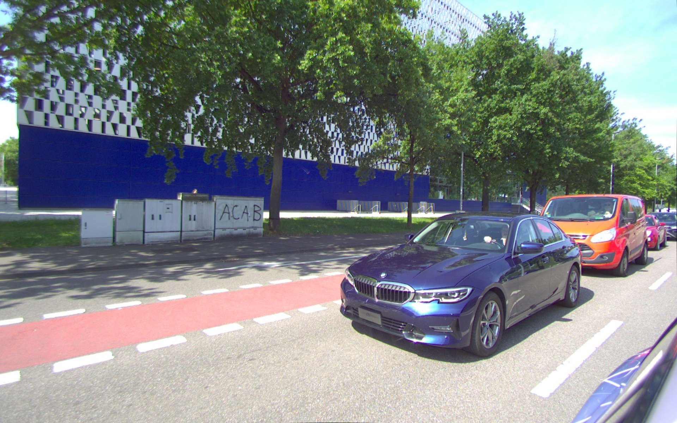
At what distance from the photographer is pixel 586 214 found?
866 cm

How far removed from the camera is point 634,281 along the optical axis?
7359mm

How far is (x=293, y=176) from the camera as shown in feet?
108

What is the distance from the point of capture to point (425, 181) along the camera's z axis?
46224 millimetres

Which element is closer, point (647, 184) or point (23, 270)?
point (23, 270)

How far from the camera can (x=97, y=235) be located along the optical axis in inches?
423

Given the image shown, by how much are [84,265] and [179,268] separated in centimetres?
216

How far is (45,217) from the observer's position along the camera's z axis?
16.9 metres

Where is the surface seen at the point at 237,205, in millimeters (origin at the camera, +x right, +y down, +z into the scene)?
(-3753, -73, 13622)

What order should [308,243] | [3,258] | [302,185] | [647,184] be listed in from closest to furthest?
[3,258] < [308,243] < [302,185] < [647,184]

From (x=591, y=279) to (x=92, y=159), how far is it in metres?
26.5

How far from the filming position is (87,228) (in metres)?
10.6

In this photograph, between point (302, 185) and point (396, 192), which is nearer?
point (302, 185)

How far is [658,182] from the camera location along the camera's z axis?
5821 centimetres

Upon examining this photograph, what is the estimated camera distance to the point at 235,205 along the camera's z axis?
13.6 metres

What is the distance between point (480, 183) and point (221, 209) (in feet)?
67.5

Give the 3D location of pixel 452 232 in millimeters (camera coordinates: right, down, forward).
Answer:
(2024, 412, 5994)

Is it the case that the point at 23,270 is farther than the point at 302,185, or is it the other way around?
the point at 302,185

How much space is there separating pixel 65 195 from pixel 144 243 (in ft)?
48.4

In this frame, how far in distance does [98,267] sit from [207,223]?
486 centimetres

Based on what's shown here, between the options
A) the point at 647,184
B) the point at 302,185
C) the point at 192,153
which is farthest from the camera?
the point at 647,184

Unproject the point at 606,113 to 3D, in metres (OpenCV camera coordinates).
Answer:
(24.92, -8.25, 32.01)

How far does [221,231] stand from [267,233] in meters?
2.22
